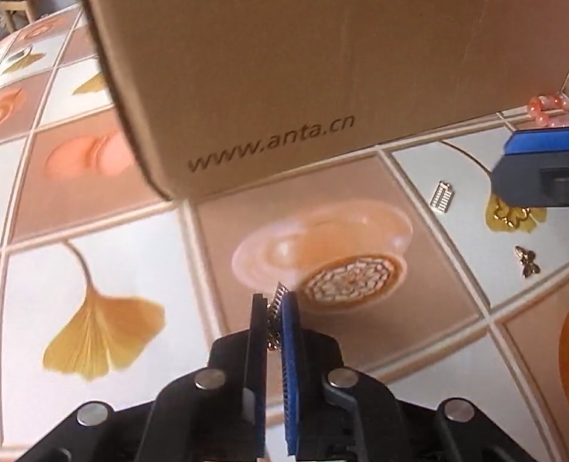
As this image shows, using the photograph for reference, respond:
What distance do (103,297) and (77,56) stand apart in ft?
0.79

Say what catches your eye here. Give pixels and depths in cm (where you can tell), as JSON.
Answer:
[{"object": "small gold butterfly charm", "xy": [528, 261], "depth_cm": 13.6}, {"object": "small silver rectangular comb-like charm", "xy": [443, 196], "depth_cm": 15.8}, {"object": "tile-and-ginkgo-leaf patterned cloth", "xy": [98, 246], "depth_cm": 14.3}, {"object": "open brown corrugated cardboard box", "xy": [328, 52], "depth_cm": 11.9}, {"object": "small silver toothed metal clip", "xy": [278, 298]}]

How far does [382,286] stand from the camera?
0.435 ft

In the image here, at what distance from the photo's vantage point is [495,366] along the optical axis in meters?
0.11

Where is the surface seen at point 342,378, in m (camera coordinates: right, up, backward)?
(0.013, -0.033, -0.079)

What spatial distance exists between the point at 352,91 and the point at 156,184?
3.42 inches

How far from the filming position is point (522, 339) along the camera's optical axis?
117 millimetres

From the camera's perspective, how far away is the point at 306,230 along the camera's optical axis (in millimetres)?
148

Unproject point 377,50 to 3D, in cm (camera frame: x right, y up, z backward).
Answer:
(3.6, 6.7, -12.5)

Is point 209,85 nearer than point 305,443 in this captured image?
No

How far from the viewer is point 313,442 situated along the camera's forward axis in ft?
0.22

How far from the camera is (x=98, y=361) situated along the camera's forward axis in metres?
0.11

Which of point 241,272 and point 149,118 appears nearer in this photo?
point 149,118

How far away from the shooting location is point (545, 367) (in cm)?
10.9

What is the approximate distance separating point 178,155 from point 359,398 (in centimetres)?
10.3

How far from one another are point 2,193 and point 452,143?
0.25m

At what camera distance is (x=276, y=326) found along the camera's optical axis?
117 millimetres

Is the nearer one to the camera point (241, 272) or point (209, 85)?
point (209, 85)
